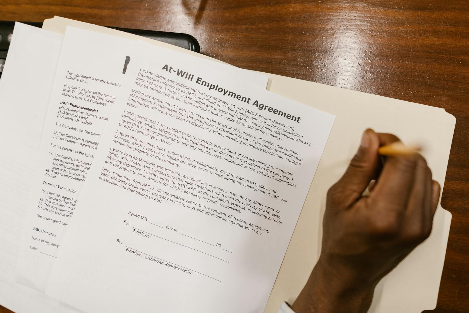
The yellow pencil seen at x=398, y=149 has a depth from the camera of 27.6 cm.
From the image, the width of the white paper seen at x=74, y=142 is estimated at 23.4 cm.
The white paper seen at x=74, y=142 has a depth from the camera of 33.3 cm.
